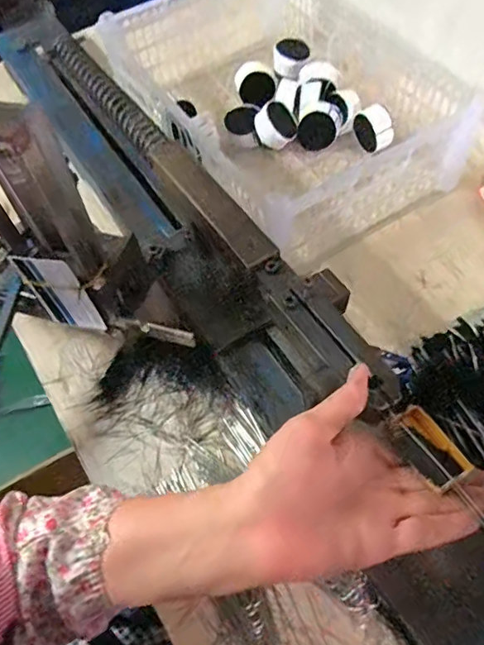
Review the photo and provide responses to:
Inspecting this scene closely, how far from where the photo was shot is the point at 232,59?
77.5 centimetres

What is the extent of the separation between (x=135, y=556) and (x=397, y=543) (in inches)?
5.97

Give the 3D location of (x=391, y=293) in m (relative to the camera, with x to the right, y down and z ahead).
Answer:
(0.162, -0.031, 0.549)

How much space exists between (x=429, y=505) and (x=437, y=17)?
58.6 cm

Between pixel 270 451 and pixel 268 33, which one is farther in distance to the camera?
pixel 268 33

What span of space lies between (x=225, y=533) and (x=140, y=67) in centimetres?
65.4

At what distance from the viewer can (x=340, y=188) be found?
50.8 cm

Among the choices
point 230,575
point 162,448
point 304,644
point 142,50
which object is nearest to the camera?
point 230,575

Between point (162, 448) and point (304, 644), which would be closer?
point (304, 644)

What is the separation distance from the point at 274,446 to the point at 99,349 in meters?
0.315

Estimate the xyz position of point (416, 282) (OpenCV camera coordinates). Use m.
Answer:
(0.191, -0.043, 0.556)

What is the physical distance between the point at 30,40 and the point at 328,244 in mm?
571

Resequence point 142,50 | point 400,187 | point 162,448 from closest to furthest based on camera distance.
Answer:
point 162,448 < point 400,187 < point 142,50

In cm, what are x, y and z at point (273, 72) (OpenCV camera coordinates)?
(4.3, -33.8, 72.7)

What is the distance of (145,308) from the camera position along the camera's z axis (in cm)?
52.0

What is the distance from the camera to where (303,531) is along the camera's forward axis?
0.262 m

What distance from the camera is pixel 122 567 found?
11.39 inches

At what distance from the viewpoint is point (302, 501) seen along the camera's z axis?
0.268 metres

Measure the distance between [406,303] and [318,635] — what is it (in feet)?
1.099

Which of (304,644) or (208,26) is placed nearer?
(304,644)

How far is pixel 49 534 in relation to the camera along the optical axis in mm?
292

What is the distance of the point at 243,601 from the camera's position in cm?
39.4

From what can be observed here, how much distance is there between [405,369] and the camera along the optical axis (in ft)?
1.607
